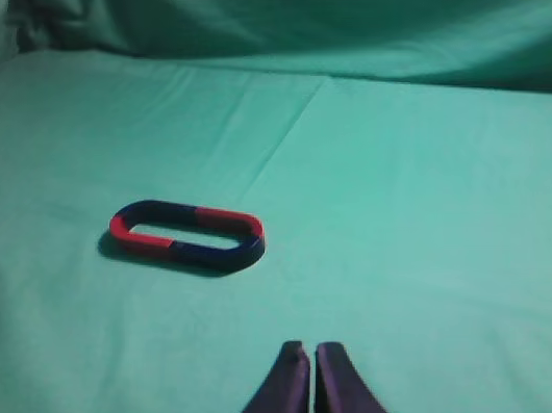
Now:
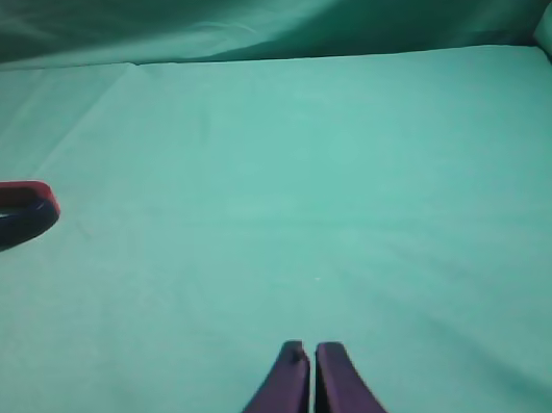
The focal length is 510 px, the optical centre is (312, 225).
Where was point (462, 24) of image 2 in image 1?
out of view
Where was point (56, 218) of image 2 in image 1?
[263, 253]
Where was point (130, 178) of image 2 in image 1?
[323, 217]
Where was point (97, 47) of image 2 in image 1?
[299, 54]
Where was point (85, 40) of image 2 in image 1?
[290, 46]
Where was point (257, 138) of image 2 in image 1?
[442, 192]
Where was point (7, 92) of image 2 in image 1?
[221, 94]
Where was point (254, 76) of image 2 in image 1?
[445, 109]
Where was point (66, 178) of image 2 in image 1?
[269, 206]
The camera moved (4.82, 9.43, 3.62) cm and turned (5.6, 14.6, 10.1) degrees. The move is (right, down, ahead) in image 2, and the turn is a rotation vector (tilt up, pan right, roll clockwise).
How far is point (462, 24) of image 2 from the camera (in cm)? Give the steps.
In image 1: out of view, so can't triangulate
Depth by eye: about 69.1 cm
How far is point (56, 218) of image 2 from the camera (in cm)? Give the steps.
In image 1: (263, 253)
Lens distortion: small
Corrected for the turn = (263, 253) rotated by (-5.6, -14.6, -10.1) degrees = (136, 327)
Parallax in y = 327 - 218 = 109 px
Pixels from centre = 327 - 225 = 102 px
Depth = (focal length * move down - pixels from centre * move ahead) / parallax = (510 * 9.43 - 102 * 3.62) / 109 = (4809.3 - 369.24) / 109 = 4440.06 / 109 = 40.7 cm
